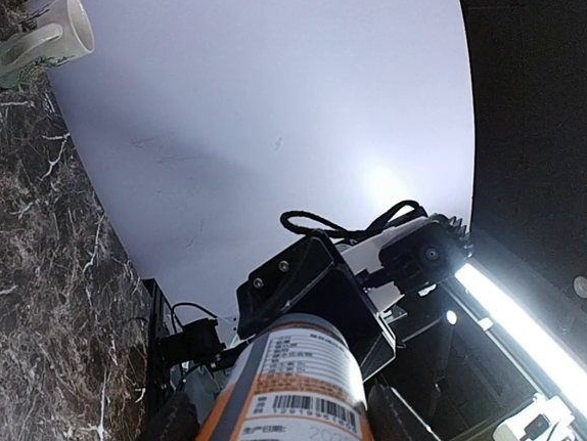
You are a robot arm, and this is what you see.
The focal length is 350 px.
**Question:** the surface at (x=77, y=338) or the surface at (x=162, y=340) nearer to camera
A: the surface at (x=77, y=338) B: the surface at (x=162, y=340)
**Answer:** A

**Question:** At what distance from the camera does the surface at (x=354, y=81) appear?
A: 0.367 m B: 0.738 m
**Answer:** B

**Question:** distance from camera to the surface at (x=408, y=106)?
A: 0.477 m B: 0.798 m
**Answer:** B

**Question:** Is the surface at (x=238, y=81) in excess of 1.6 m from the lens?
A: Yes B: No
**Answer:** B

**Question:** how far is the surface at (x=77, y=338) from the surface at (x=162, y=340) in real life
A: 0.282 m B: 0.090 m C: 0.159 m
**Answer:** A

